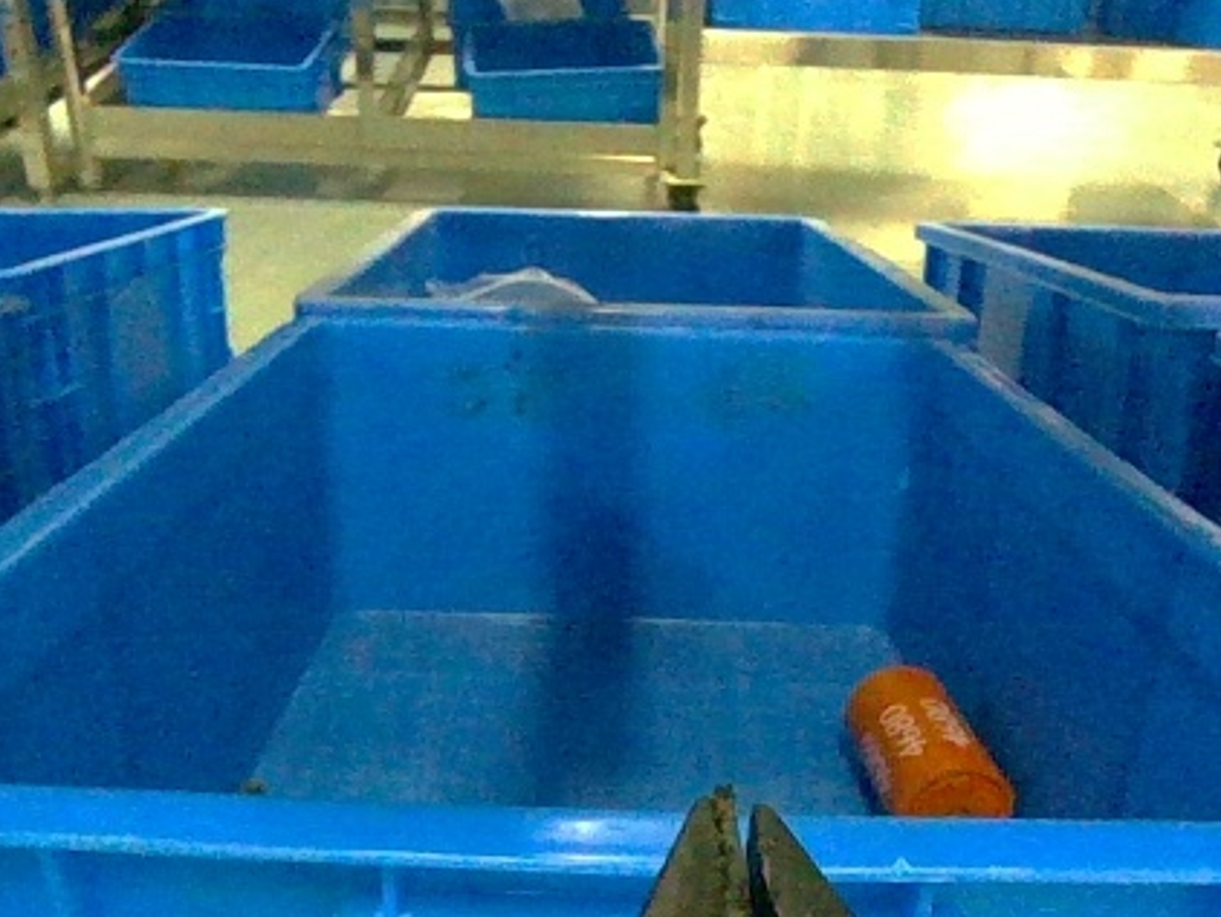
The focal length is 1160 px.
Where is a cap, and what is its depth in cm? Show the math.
Position in the image: (921, 744)
Edges: (871, 793), (968, 726)
Size in the image = √((968 - 871)² + (793 - 726)²) = 118 px
Actual size ≈ 4.5 cm
Distance from the camera = focal length × actual size / size in the image = 1160 × 4.5 / 118 = 44.2 cm
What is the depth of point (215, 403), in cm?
41.6
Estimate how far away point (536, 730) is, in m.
0.526
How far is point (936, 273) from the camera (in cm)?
96.9
